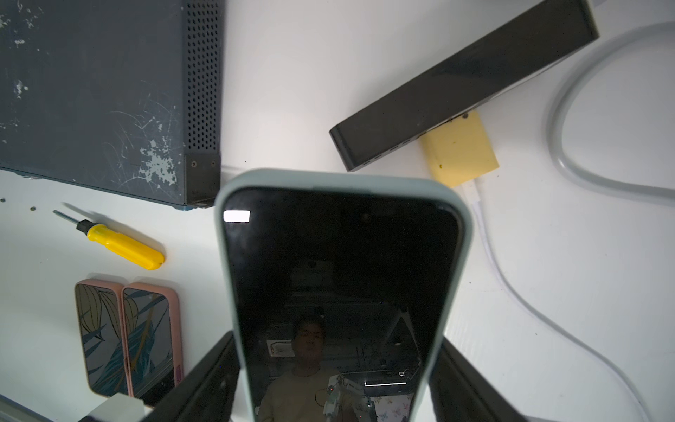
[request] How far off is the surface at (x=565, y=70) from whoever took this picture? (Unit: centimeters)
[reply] Its depth is about 16.8 centimeters.
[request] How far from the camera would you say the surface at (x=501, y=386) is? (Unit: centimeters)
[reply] 20.5 centimeters, roughly.
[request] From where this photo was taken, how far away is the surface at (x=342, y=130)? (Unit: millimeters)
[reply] 163 millimeters.
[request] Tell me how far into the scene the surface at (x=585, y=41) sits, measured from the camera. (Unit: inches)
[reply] Around 5.1 inches.
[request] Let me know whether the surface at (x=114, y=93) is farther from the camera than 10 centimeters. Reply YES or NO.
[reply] YES
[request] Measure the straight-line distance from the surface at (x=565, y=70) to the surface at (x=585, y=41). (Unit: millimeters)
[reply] Just about 48 millimeters.
